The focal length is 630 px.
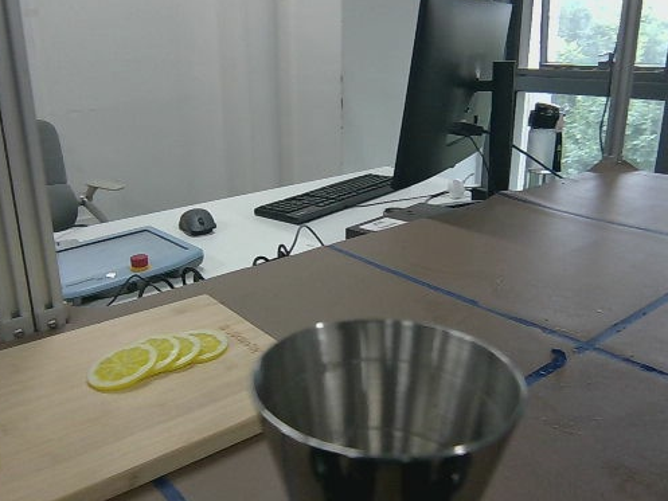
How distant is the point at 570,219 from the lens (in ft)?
3.282

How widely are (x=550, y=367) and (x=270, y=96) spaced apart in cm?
235.3

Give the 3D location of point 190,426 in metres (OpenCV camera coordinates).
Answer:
(-0.106, 0.129, 0.458)

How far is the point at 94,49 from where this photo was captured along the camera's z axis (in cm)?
244.4

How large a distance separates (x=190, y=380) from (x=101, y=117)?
7.446ft

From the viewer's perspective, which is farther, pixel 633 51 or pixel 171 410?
pixel 633 51

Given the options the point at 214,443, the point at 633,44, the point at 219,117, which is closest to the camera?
the point at 214,443

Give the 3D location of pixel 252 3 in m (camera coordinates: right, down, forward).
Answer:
(-0.350, -1.057, 2.659)

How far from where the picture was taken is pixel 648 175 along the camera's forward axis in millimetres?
1290

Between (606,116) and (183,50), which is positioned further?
(183,50)

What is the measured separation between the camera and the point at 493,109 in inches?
47.22

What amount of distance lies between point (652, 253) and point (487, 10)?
0.574 metres

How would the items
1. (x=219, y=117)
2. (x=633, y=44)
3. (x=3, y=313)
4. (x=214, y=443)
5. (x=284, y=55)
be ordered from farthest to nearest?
(x=219, y=117)
(x=284, y=55)
(x=633, y=44)
(x=3, y=313)
(x=214, y=443)

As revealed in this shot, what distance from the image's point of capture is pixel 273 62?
2.675 m

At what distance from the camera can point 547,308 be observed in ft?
2.257

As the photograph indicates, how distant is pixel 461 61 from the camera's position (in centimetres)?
112.4

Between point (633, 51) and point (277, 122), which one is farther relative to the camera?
point (277, 122)

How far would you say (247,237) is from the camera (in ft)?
4.179

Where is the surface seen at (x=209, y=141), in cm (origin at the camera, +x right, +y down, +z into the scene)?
(-57.7, -50.3, 287.6)

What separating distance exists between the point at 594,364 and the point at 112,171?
2388 millimetres

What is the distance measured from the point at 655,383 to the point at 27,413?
1.684 feet

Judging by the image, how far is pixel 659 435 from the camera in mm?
469

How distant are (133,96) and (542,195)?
1.966 m
